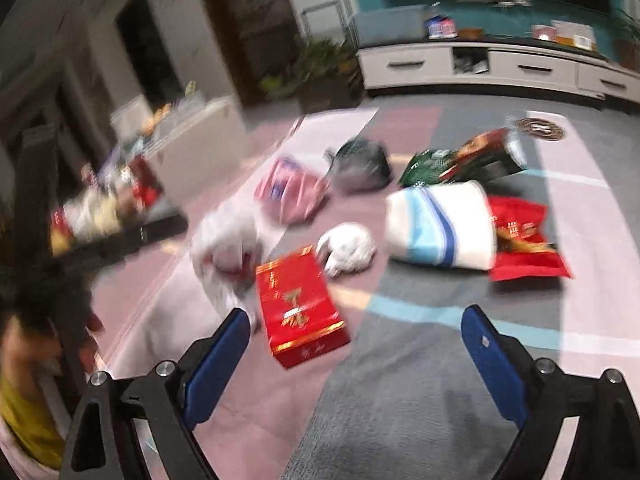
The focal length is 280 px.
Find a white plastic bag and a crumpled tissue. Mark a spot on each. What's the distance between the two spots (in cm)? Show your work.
White plastic bag: at (224, 243), depth ≈ 22.1 cm
Crumpled tissue: at (348, 247), depth ≈ 22.5 cm
Offset in the image plane ≈ 10.8 cm
Depth offset = 22.5 − 22.1 = 0.4 cm
Total distance = √(offset in the image plane² + depth offset²) = √(10.8² + 0.4²) = 10.8 cm
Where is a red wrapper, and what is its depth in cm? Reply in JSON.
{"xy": [524, 240], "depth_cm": 17.8}
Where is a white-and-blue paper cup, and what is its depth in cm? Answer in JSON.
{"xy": [441, 225], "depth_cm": 21.1}
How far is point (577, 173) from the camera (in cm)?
26.2
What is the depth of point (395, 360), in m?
0.177
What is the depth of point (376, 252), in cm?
24.9
